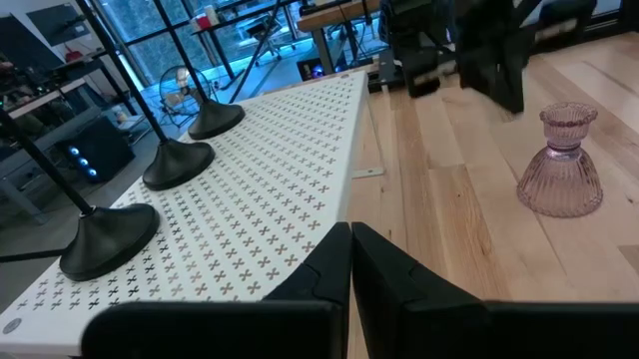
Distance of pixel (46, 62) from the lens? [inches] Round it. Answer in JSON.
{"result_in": 132}
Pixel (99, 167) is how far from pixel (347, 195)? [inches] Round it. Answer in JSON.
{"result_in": 144}
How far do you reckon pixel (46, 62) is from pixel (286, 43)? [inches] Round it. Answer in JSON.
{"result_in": 106}
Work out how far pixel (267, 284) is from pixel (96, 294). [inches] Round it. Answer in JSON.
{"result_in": 4}
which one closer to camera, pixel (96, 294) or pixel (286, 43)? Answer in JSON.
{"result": "pixel (96, 294)"}
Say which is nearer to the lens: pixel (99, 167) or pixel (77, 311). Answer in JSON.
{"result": "pixel (77, 311)"}
